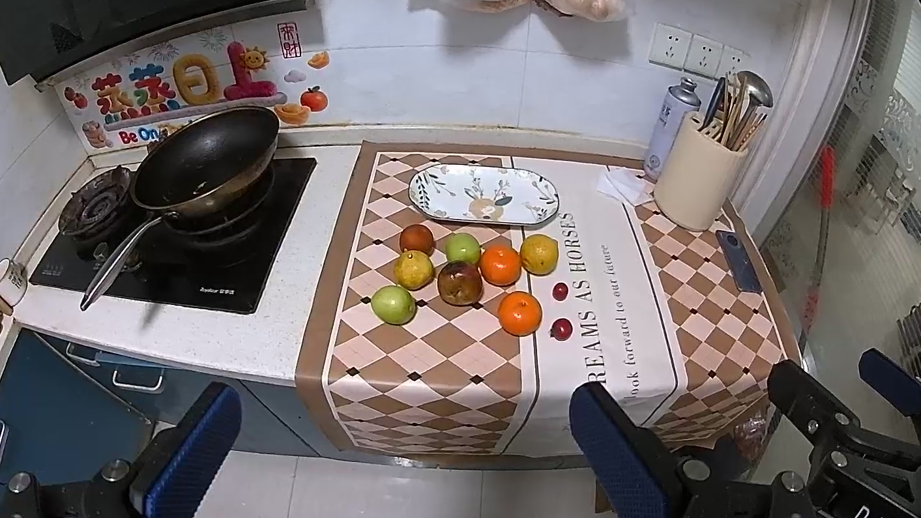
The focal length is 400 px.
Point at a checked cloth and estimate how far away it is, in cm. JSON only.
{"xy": [434, 385], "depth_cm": 51.8}
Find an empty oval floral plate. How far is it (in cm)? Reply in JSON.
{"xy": [482, 195], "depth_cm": 74.4}
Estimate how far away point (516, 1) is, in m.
0.57
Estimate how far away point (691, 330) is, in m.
0.53
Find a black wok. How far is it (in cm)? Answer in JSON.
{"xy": [204, 165], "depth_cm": 75.9}
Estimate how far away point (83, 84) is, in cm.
75.4
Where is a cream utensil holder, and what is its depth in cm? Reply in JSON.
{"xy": [701, 180], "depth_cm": 59.2}
